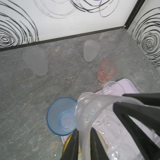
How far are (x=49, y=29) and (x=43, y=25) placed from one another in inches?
1.21

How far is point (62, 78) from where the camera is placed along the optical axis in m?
0.415

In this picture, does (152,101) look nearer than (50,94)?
Yes

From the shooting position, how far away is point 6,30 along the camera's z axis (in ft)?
1.400

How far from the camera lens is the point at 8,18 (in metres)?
0.394

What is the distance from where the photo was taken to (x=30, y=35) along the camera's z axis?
47.9 cm

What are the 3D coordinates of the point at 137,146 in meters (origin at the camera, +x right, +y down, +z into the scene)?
(0.062, 0.066, 0.091)

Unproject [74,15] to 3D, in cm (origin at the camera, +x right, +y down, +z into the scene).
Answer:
(-2.8, -31.6, 47.6)

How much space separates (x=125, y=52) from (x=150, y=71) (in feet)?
0.573

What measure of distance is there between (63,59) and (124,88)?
12.95 inches

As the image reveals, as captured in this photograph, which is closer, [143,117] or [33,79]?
[143,117]

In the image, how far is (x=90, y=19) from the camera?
526 mm

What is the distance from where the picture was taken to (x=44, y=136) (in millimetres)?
316

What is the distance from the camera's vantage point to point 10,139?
0.996 ft

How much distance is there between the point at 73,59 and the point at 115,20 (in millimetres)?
409

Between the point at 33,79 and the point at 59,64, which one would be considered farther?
the point at 59,64

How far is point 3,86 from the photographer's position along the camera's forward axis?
1.221ft

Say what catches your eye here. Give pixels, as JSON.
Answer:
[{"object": "blue glass", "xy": [61, 116]}]
